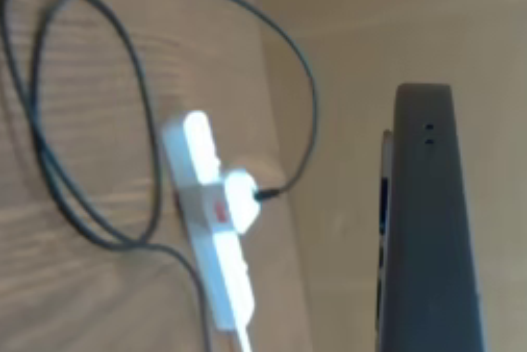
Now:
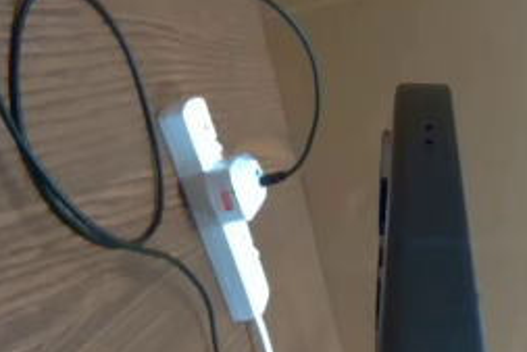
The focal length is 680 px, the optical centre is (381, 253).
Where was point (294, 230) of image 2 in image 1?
[280, 247]
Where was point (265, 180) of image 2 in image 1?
[259, 195]
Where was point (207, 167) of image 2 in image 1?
[203, 179]
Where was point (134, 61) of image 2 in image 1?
[142, 73]
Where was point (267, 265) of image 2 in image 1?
[254, 278]
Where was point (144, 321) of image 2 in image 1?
[135, 323]
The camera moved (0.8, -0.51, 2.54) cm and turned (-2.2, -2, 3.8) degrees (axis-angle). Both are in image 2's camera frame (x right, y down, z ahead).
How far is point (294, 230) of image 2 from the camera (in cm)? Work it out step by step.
Match in image 1: (280, 247)
Lens distortion: small
Without the rotation = (280, 247) rotated by (2.2, 2, -3.8) degrees = (303, 227)
Disparity in x = 303 − 294 = 9 px, too small to triangulate
Depth ≈ 91.2 cm
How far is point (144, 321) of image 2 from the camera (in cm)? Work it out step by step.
Match in image 1: (135, 323)
Lens distortion: small
Without the rotation = (135, 323) rotated by (2.2, 2, -3.8) degrees = (167, 311)
Disparity in x = 167 − 144 = 23 px
Pixels from centre = 167 − 381 = -214 px
Depth = (focal length × move right − pixels from centre × move ahead) / disparity = (680 × 0.8 − (-214) × 2.54) / 23 = (544 − (-543.56)) / 23 = 1087.56 / 23 = 47.3 cm
